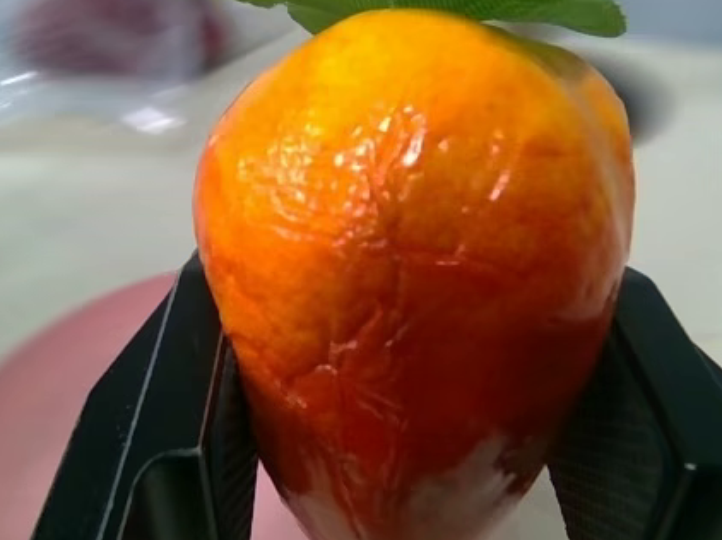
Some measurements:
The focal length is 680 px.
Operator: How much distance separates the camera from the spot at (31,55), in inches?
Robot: 19.5 in.
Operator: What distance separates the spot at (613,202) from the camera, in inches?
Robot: 2.5 in.
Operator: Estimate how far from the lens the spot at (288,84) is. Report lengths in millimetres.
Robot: 62 mm.
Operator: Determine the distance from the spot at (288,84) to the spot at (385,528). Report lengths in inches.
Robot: 1.7 in.
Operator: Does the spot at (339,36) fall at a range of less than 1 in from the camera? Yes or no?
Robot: No.
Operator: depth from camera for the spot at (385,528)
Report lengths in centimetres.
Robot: 6.9 cm.
